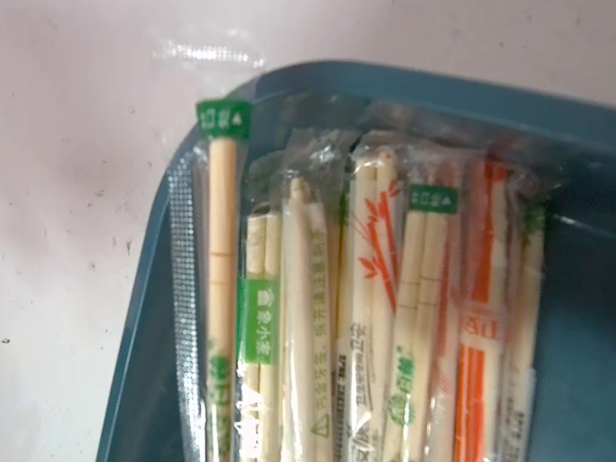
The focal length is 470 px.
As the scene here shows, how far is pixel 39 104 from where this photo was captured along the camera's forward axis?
0.271 meters

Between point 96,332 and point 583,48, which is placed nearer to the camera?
point 583,48

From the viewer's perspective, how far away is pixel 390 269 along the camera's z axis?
13.7 cm

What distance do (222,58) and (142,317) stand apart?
108 millimetres

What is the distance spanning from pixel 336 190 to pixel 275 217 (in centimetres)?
2.0

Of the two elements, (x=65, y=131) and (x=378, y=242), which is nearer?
(x=378, y=242)

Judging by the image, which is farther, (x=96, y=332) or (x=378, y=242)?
(x=96, y=332)

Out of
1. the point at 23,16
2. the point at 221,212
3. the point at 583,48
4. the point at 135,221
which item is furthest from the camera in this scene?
the point at 23,16

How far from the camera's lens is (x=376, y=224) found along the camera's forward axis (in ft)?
0.452

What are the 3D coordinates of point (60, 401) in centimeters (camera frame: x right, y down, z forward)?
(-15.7, 10.1, 27.2)

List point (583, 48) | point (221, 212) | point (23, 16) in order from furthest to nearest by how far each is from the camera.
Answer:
point (23, 16)
point (583, 48)
point (221, 212)

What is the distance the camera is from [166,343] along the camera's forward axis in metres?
0.145

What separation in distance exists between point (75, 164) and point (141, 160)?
0.199 ft

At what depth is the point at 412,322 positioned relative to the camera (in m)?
0.136

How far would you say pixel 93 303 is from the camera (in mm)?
247

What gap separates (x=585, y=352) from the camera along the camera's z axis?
13.4 centimetres

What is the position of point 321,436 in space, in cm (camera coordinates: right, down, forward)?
(0.3, 6.1, 15.0)

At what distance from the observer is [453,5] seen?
0.481 ft

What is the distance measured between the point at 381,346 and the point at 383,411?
1.8 centimetres

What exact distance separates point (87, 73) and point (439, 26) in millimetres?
187

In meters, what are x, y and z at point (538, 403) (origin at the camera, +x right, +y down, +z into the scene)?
(0.062, 0.045, 0.140)

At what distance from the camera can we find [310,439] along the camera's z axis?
15.0 cm

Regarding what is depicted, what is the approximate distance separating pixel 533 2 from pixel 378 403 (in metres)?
0.111
